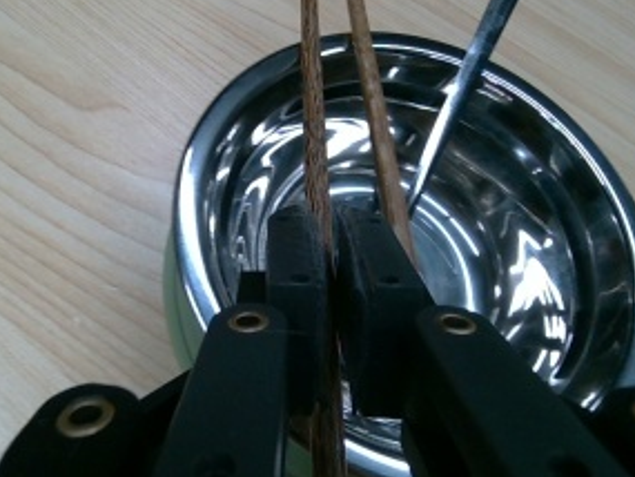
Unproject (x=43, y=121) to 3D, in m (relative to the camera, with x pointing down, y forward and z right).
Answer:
(-0.045, 0.179, -0.106)

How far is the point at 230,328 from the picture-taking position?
0.069 meters

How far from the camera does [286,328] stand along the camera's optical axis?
0.070m

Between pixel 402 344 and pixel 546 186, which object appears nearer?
pixel 402 344

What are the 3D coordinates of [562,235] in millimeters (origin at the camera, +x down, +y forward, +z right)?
(-1, 163, 79)

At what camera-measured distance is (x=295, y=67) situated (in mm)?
149

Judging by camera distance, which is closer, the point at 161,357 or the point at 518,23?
the point at 161,357

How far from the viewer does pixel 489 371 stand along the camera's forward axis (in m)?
0.063

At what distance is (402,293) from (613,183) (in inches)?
4.50

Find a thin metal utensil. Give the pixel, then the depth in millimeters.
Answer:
(464,79), 164 millimeters

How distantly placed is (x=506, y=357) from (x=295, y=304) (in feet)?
0.103

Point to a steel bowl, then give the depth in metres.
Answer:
[580,288], 0.154 metres

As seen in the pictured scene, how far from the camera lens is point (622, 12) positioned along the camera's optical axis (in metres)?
0.290

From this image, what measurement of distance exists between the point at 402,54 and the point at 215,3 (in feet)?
0.360

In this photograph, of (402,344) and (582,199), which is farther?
(582,199)

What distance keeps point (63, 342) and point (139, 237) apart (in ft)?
0.139

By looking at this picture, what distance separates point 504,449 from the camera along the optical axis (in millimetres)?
51

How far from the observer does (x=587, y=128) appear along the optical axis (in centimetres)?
24.2

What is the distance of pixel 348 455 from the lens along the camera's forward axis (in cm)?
9.1
